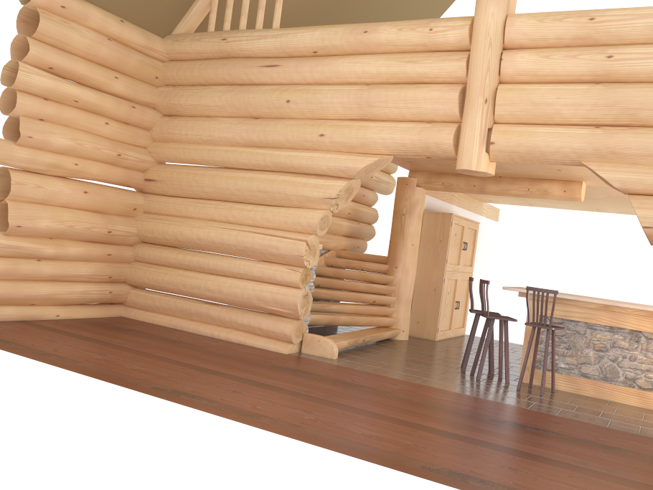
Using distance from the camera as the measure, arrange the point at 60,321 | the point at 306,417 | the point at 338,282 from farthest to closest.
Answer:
1. the point at 338,282
2. the point at 60,321
3. the point at 306,417

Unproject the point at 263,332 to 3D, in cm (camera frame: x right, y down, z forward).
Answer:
(-86, 120, 874)

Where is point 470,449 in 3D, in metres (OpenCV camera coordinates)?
(1.18, 1.67, 5.18)

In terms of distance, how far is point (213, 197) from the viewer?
9499 millimetres

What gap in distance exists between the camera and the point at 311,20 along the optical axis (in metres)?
11.8

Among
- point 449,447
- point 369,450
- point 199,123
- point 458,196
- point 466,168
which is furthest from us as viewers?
point 458,196

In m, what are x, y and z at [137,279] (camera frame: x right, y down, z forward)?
(-2.92, 0.53, 9.90)

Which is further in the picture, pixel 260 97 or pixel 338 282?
pixel 338 282

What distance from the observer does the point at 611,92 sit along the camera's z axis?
22.1 feet

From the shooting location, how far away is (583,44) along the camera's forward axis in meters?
7.06

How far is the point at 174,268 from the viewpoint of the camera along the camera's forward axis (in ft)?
31.8

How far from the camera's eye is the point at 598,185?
10214 millimetres

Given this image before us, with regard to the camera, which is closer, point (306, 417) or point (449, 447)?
point (449, 447)

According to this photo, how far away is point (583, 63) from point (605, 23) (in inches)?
18.2

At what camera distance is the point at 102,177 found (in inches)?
371

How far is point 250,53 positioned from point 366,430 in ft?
19.9

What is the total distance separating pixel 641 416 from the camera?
24.1 ft

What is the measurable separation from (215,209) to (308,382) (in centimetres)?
352

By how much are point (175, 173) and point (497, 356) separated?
6128mm

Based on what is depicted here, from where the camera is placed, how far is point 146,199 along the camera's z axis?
10.1 metres

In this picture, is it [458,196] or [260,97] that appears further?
[458,196]

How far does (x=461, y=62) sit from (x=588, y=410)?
14.3 feet

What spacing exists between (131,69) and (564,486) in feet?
26.3
